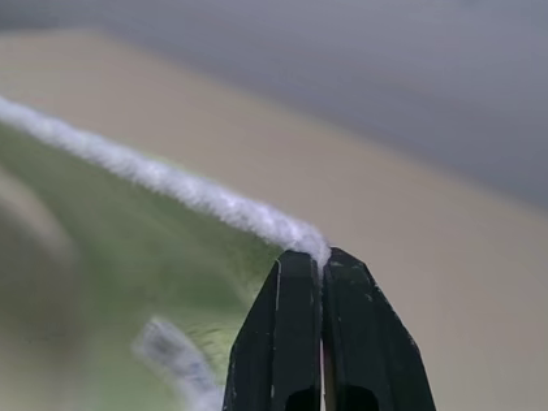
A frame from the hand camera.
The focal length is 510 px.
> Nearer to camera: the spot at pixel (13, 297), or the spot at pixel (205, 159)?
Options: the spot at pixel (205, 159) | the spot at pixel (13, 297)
the spot at pixel (13, 297)
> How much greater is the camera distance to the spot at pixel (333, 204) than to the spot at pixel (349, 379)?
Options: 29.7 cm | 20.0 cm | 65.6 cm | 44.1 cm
65.6 cm
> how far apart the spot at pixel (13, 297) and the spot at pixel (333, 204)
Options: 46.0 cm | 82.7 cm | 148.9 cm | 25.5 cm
46.0 cm
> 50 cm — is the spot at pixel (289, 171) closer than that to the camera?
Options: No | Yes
No
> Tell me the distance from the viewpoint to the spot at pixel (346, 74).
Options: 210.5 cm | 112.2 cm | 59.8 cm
112.2 cm
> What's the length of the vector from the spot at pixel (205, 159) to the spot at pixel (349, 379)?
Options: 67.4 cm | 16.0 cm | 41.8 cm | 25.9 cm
67.4 cm
